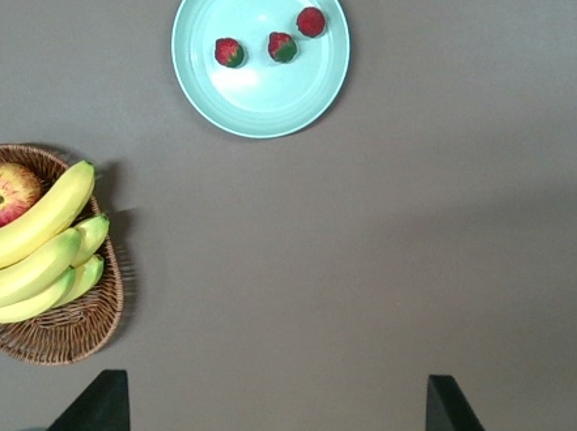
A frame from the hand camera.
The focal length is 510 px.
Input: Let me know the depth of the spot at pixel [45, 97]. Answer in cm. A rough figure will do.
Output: The spot at pixel [45, 97] sits about 62 centimetres away.
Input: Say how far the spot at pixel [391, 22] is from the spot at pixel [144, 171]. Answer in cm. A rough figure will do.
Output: The distance is about 34 centimetres.
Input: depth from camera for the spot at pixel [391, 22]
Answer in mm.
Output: 573 millimetres or so.
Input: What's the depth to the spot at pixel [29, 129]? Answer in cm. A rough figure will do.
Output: Close to 62 centimetres.
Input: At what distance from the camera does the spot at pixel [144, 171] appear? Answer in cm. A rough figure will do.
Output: Around 63 centimetres.
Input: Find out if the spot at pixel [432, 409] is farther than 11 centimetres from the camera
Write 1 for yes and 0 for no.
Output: 1
